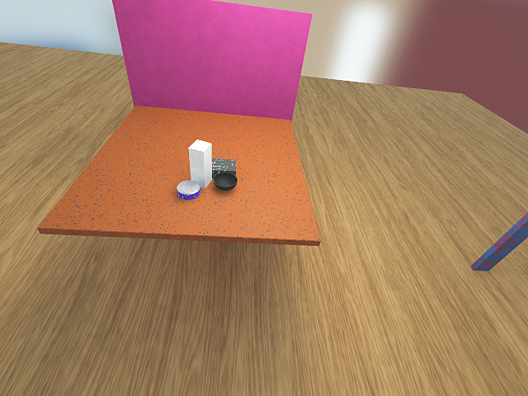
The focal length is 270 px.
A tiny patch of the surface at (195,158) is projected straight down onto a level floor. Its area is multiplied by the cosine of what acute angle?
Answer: approximately 90 deg
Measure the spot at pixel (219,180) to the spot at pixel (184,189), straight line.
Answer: approximately 0.159 metres
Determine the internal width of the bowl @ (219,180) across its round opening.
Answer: approximately 0.090 metres
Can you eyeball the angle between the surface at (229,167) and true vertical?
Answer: approximately 88 deg
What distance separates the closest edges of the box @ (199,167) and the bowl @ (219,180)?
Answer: approximately 0.019 metres
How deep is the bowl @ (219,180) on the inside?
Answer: approximately 0.037 metres
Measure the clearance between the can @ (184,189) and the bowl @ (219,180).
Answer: approximately 0.055 metres
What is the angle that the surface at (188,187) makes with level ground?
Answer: approximately 0 deg
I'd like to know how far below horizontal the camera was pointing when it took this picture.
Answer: approximately 41 deg
